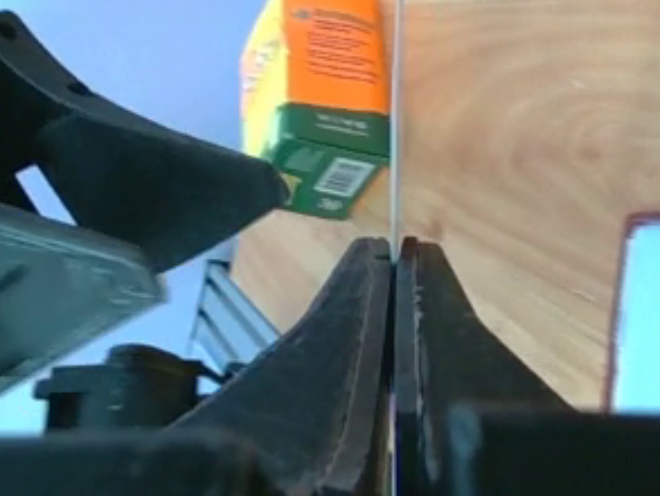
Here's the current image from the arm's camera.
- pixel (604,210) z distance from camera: 0.364 m
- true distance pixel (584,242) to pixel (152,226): 0.171 m
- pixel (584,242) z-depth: 0.374 m
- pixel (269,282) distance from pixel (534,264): 0.355 m
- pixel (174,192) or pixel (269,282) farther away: pixel (269,282)
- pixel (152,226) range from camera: 0.298 m
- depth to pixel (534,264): 0.404 m
